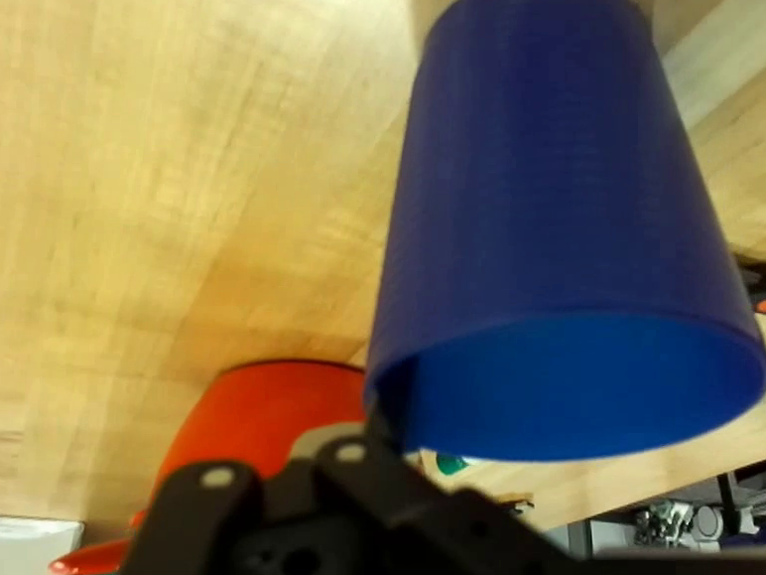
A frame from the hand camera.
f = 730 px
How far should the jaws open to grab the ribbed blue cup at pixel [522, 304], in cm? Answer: Approx. 6.6 cm.
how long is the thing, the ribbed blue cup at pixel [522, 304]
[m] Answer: Approx. 0.112 m.
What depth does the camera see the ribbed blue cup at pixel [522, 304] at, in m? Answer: Approx. 0.113 m.
